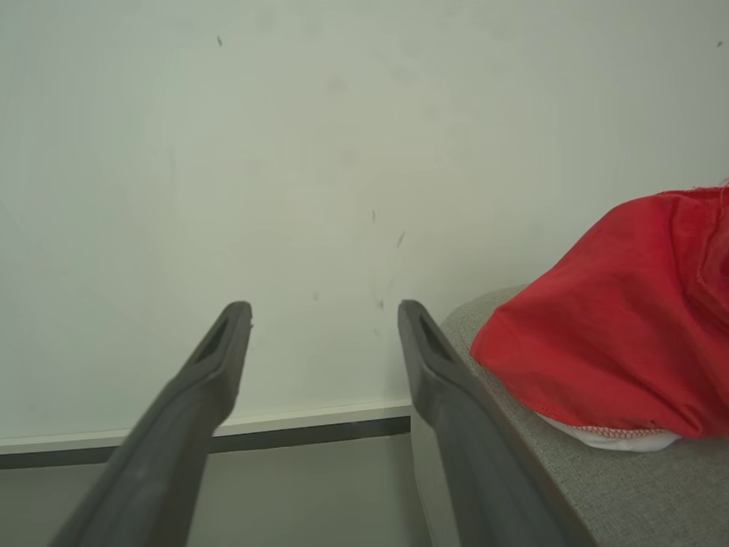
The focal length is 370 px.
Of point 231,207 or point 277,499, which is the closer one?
point 231,207

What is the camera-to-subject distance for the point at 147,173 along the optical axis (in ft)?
1.379

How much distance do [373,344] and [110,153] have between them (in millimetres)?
415

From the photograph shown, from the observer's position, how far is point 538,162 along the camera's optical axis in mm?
464

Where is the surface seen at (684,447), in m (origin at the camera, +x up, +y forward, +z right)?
(-0.089, 0.186, 0.165)

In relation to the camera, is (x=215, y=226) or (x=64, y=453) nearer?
(x=215, y=226)

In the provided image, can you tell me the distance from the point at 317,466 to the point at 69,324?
16.89 inches

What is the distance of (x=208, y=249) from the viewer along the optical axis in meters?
0.462

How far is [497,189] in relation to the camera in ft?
1.549

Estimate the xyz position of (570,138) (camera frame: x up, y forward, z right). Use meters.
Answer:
(0.158, 0.457, 0.242)

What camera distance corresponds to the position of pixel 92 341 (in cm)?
49.3

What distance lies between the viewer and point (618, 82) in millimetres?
437

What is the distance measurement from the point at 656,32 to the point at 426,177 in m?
0.287

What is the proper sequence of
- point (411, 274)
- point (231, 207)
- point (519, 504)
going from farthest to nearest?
point (411, 274) → point (231, 207) → point (519, 504)

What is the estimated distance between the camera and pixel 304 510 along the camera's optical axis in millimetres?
499

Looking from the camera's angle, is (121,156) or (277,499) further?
(277,499)

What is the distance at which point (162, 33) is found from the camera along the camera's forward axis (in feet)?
1.224

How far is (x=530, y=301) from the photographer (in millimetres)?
247

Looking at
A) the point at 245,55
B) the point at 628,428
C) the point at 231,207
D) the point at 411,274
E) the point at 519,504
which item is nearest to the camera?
the point at 519,504

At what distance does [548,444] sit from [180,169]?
0.447 meters

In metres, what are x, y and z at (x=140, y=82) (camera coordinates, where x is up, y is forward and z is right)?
(0.206, 0.386, -0.240)

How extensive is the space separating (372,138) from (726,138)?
1.438ft
